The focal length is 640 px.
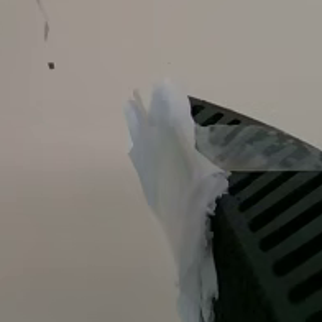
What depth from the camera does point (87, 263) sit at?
33.1 centimetres

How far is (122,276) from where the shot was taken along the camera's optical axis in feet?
1.084

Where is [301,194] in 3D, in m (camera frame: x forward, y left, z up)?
(0.100, -0.020, -0.005)

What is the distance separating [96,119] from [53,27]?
3.42 inches

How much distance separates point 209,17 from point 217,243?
1.253 ft

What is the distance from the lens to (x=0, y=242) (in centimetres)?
32.9

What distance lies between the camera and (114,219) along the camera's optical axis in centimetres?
34.9

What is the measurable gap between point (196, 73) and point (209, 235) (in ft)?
1.089

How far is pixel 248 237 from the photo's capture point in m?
0.094

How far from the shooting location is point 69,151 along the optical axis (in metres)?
0.372

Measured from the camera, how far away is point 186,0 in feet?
1.550

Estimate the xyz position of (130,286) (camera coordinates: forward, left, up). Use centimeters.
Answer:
(32.8, 1.6, -6.2)

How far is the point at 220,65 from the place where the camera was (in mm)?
436

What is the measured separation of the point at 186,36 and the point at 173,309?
0.199 meters

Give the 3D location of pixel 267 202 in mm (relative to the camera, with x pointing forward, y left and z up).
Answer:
(98, -15, -6)

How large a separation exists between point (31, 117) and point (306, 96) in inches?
6.83

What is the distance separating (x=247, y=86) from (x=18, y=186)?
0.164 meters

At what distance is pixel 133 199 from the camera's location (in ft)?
1.181

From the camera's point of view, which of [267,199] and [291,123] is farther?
[291,123]
